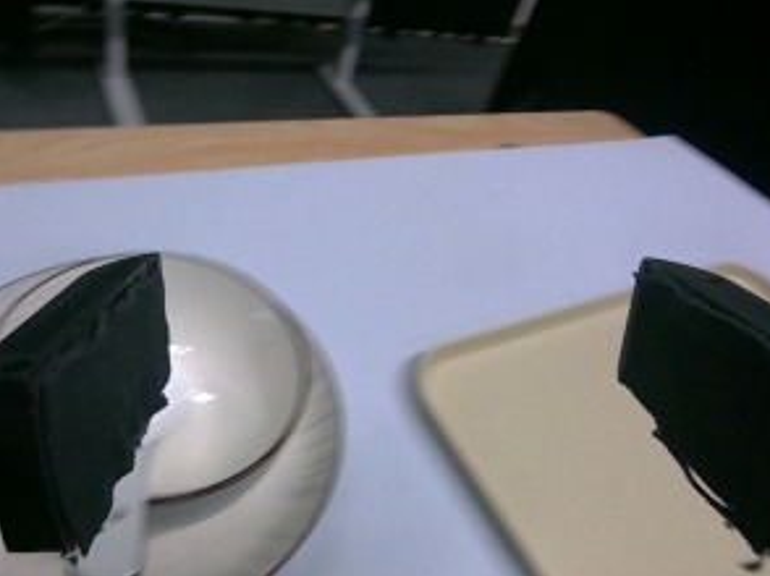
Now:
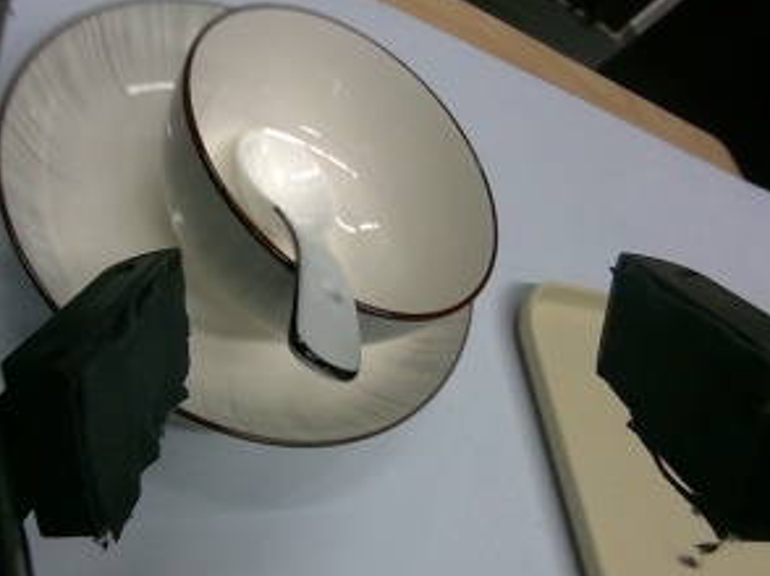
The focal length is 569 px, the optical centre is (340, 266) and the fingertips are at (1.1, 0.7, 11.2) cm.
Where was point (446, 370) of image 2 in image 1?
[323, 487]
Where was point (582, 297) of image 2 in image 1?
[477, 340]
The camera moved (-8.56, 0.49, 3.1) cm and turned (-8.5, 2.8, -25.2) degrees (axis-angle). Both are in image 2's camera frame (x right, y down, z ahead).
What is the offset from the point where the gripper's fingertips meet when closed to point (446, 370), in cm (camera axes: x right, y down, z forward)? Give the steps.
Same point in image 1: (323, 487)
Lens distortion: small
Without the rotation = (323, 487) rotated by (8.5, -2.8, 25.2) degrees = (226, 365)
Parallax in x = 226 − 446 = -220 px
Pixels from centre = 226 − 340 = -114 px
Depth = (focal length × move right − pixels from centre × move ahead) / parallax = (569 × (-8.56) − (-114) × 3.1) / (-220) = (-4870.64 − (-353.4)) / (-220) = -4517.24 / (-220) = 20.5 cm
Right of the camera = (x − centre x) × depth / focal length = (446 − 340) × 20.5 / 569 = 3.8 cm
Down from the camera = (y − centre y) × depth / focal length = (370 − 266) × 20.5 / 569 = 3.7 cm
Offset = (right, down, depth) − fingertips = (3.8, 3.7, 20.5) − (1.1, 0.7, 11.2) = (2.7, 3.0, 9.3) cm
Between the fingers? no
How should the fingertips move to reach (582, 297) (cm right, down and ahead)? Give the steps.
Same point in image 1: (477, 340)
Lens distortion: small
Without the rotation = (477, 340) rotated by (8.5, -2.8, 25.2) degrees = (422, 302)
Parallax in x = 422 − 582 = -160 px
Pixels from centre = 422 − 340 = 82 px
Depth = (focal length × move right − pixels from centre × move ahead) / parallax = (569 × (-8.56) − 82 × 3.1) / (-160) = (-4870.64 − 254.2) / (-160) = -5124.84 / (-160) = 32.0 cm
Right of the camera = (x − centre x) × depth / focal length = (582 − 340) × 32.0 / 569 = 13.6 cm
Down from the camera = (y − centre y) × depth / focal length = (297 − 266) × 32.0 / 569 = 1.7 cm
Offset = (right, down, depth) − fingertips = (13.6, 1.7, 32.0) − (1.1, 0.7, 11.2) = (12.5, 1.0, 20.8) cm
Between the fingers? no
